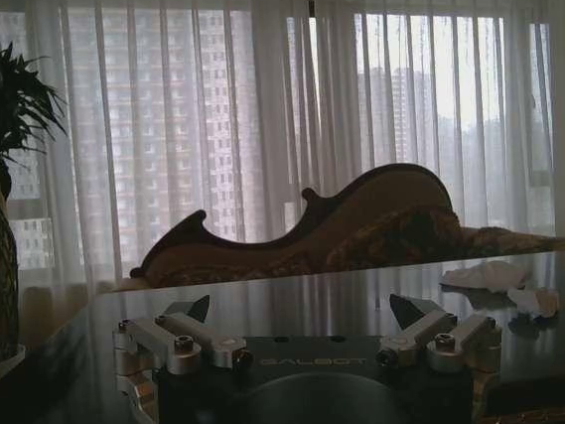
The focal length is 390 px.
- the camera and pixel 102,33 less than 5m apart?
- Yep.
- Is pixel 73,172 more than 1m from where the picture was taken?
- Yep.
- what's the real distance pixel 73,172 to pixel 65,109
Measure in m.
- 0.376m.
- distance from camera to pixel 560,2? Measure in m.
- 2.246m.
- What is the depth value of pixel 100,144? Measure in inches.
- 92.3in.
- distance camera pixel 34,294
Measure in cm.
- 233.8cm.
